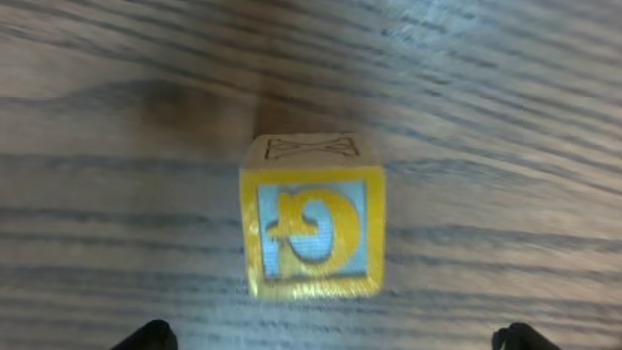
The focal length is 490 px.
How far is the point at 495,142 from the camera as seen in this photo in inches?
5.11

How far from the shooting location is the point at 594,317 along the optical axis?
0.147 m

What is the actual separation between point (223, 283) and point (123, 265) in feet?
0.093

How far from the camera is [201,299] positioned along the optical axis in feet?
0.467

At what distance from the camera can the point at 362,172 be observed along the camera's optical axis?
0.327 ft

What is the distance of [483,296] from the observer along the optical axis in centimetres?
14.4

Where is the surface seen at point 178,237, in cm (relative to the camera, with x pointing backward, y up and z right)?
(-13.6, -1.7, -3.6)

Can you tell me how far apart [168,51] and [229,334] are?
82 mm

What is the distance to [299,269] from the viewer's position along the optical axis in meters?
0.104

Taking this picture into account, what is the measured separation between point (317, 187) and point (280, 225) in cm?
1.1

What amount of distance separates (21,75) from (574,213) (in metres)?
0.153

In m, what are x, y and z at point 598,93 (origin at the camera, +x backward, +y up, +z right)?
(-0.126, 0.022, 0.077)

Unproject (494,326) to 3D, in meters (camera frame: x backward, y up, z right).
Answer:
(-0.147, -0.047, 0.057)

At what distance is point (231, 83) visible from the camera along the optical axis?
12.4 centimetres

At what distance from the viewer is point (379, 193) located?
10.1 centimetres

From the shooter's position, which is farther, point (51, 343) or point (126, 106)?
point (51, 343)

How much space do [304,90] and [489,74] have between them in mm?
48

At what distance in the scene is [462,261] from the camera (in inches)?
5.53

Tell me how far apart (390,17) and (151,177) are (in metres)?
0.075
